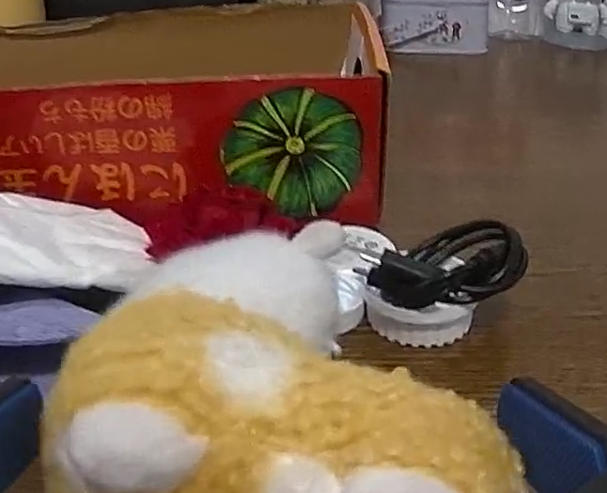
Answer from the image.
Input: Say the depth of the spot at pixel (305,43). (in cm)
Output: 48.5 centimetres
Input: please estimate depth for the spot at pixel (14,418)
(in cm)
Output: 11.6 centimetres
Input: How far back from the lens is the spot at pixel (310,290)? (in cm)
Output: 18.3 centimetres
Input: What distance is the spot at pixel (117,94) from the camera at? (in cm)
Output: 27.5 centimetres
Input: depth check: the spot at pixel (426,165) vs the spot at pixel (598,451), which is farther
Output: the spot at pixel (426,165)
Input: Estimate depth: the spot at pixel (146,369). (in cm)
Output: 11.5 centimetres
